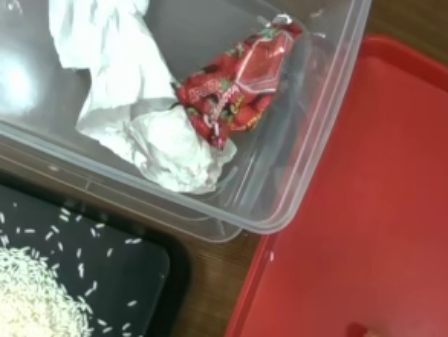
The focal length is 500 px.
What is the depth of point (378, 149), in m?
0.407
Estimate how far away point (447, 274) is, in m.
0.411
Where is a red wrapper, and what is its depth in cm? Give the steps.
Location: (225, 94)
Endpoints: (227, 51), (267, 106)
Size in pixels = sqrt((267 - 227)^2 + (106 - 51)^2) = 68 px
True size ≈ 5.0 cm
Depth = focal length * true size / size in pixels = 500 * 5.0 / 68 = 36.8 cm
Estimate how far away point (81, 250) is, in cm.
35.0
